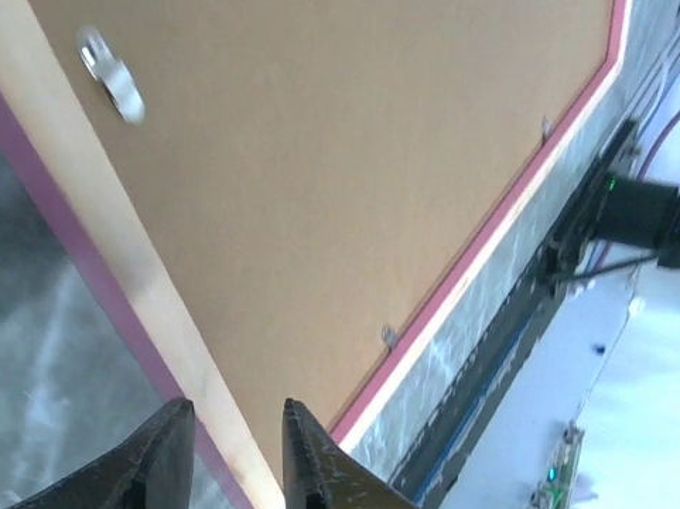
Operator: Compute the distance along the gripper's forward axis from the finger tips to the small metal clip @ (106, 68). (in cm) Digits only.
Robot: 6.5
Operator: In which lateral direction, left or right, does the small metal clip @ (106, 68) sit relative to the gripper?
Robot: left
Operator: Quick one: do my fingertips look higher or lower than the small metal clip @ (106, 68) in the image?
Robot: lower
